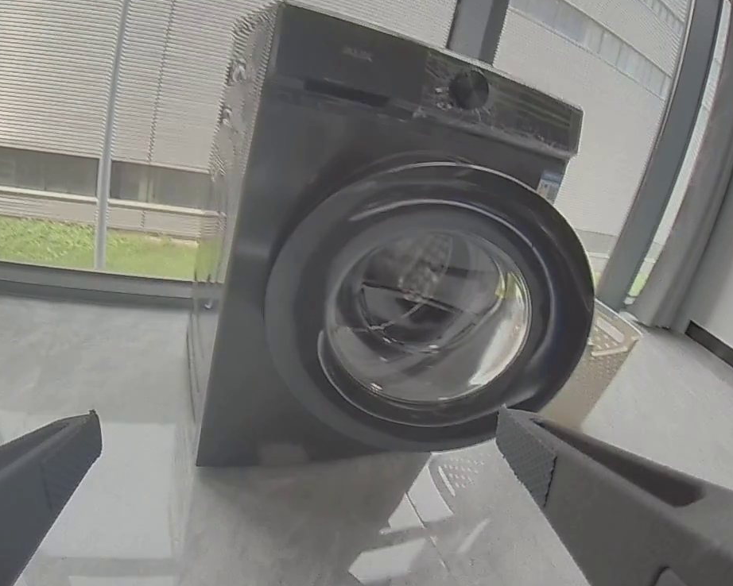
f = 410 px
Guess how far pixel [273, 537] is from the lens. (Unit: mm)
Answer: around 711 millimetres
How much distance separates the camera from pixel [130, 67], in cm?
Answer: around 83.2 centimetres
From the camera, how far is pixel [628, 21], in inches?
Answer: around 54.6 inches
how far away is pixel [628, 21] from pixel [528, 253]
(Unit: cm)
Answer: around 159.4 centimetres
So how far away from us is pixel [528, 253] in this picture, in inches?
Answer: around 23.0 inches
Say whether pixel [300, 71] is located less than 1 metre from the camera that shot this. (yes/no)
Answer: yes
